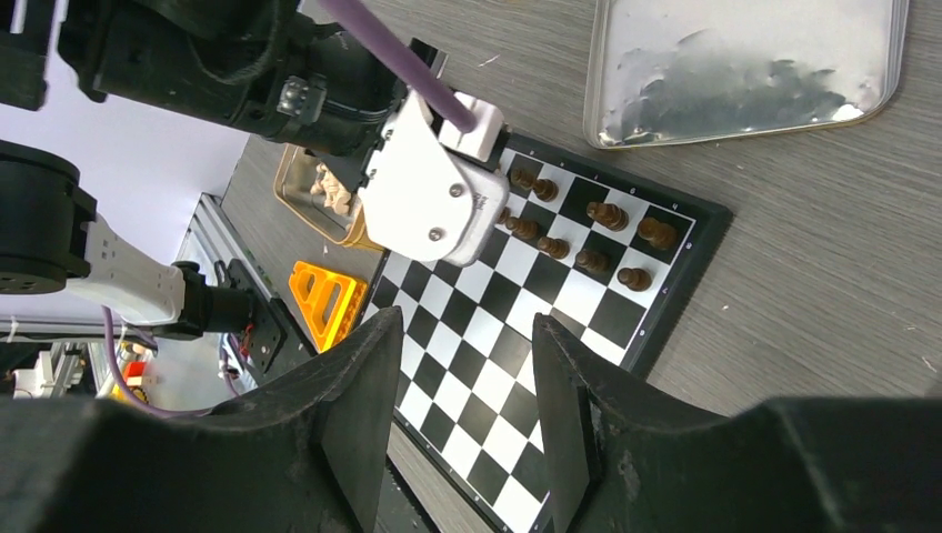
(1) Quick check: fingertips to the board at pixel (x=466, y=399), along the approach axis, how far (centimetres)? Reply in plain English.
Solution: Still 8.7 centimetres.
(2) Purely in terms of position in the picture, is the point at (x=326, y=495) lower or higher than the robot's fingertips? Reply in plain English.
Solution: The point at (x=326, y=495) is lower in the picture.
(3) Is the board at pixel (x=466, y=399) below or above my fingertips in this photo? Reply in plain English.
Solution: In the photo, the board at pixel (x=466, y=399) is below the fingertips.
